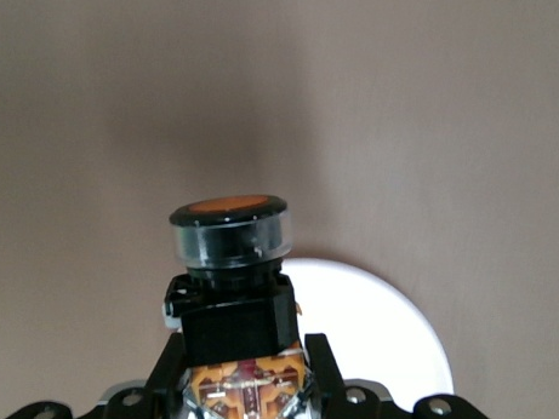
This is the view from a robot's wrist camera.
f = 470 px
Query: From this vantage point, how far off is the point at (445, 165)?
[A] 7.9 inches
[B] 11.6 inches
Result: [B]
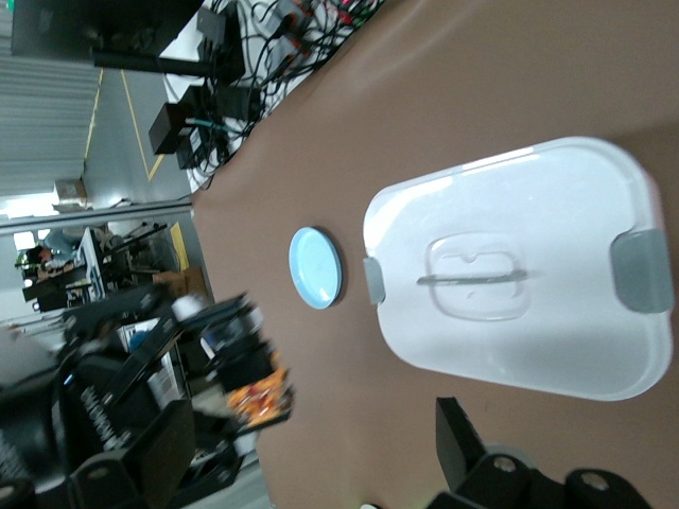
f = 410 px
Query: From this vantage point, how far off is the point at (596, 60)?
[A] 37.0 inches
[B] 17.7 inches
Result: [B]
